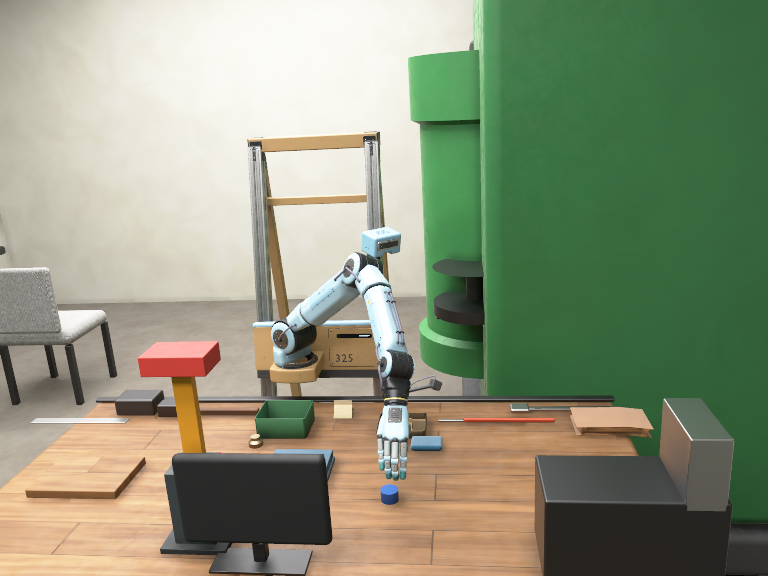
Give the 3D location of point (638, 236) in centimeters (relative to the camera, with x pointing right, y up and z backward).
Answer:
(86.9, 17.6, -224.3)

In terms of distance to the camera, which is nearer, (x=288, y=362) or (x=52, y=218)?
(x=288, y=362)

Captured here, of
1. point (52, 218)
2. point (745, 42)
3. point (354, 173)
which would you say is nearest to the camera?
point (745, 42)

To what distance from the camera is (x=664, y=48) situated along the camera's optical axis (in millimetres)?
2069

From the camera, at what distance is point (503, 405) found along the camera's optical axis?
2.164m

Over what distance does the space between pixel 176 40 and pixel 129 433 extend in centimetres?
468.1

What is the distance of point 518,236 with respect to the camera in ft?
7.505

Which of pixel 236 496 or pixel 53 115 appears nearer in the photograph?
pixel 236 496

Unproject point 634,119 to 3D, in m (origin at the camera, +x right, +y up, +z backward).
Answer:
(0.815, 0.548, -2.138)

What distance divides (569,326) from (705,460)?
3.674 ft

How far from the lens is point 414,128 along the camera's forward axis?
19.111 ft

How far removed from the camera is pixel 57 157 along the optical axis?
6.259 meters

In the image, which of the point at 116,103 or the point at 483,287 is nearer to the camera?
the point at 483,287

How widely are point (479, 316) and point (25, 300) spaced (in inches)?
118.80

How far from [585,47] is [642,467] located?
1340mm

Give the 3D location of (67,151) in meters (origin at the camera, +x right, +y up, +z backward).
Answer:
(-3.002, 1.295, -6.231)

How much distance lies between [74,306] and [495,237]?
5538 mm

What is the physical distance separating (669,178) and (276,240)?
1.415 meters

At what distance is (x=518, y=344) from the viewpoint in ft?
7.873

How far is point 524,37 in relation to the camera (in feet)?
6.902

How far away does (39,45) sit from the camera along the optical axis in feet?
19.601

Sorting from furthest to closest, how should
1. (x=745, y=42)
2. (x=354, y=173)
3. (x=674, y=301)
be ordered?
(x=354, y=173) > (x=674, y=301) > (x=745, y=42)

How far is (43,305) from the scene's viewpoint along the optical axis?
13.468 feet
